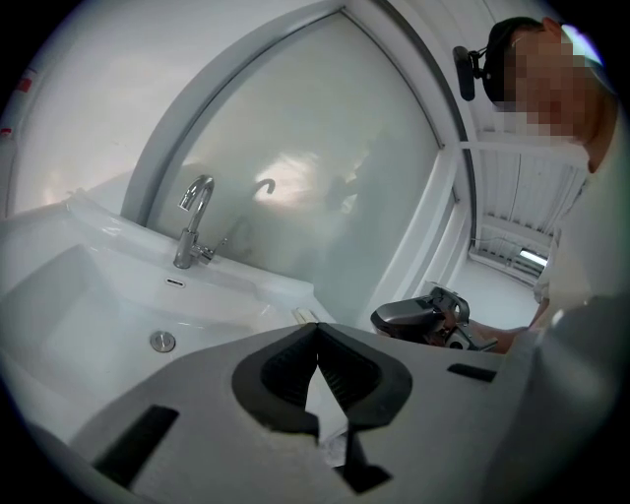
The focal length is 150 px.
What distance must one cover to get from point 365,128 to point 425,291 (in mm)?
906

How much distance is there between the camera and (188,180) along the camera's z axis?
1.352 ft

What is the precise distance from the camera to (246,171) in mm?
506

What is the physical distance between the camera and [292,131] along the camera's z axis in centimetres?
52.9

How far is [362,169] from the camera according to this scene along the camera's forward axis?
2.500 feet

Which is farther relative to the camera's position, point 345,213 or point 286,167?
point 345,213

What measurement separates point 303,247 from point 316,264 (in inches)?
5.29

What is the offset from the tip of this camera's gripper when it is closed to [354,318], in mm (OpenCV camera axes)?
(337, 550, 1110)

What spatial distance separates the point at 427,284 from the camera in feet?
0.701

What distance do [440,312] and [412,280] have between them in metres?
1.317

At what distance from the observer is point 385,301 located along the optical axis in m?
1.172

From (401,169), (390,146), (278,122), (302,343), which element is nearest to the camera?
(302,343)

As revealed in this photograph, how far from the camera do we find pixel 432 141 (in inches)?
41.25

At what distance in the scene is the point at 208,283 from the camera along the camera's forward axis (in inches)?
13.89

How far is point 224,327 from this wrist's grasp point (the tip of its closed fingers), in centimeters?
42.5

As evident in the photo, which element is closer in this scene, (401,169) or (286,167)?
(286,167)

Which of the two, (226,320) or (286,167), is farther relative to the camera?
(286,167)

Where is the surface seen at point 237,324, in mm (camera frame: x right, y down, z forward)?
(-241, 230, 400)

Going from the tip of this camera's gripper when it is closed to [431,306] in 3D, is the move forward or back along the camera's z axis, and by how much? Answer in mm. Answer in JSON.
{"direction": "forward", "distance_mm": 47}

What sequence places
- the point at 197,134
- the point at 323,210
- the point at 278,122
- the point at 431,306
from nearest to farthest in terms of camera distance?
the point at 431,306, the point at 197,134, the point at 278,122, the point at 323,210

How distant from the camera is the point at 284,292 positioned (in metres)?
0.586

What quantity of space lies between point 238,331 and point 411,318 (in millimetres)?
460

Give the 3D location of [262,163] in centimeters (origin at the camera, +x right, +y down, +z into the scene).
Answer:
(-21.2, -34.5, 52.4)

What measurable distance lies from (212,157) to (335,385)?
0.681 m

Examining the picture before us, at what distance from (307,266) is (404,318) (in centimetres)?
65.7

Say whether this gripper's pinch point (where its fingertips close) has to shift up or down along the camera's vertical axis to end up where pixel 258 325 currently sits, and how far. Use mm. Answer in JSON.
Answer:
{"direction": "down", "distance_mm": 188}

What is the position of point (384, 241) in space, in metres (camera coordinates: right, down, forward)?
(0.521, -0.066, 1.066)
